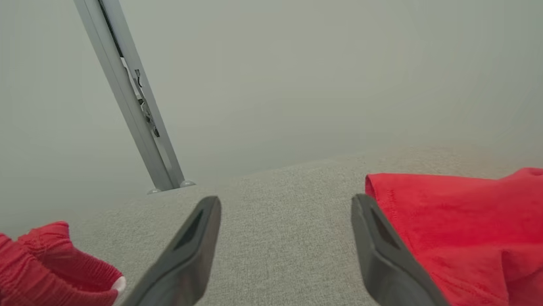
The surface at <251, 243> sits 30 cm from the camera.
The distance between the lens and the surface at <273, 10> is 64 cm.
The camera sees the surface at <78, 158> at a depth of 74 cm.
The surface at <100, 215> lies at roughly 43 cm from the camera.
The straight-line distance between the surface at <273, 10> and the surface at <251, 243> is 49 cm.
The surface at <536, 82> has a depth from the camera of 69 cm.
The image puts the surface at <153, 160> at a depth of 76 cm.
